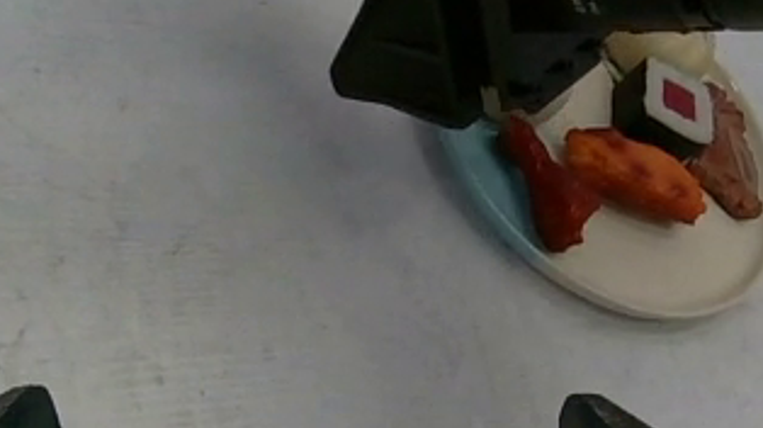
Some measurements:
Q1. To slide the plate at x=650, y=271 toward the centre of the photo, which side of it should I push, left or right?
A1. Right

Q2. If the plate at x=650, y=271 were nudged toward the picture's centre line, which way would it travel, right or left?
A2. Left

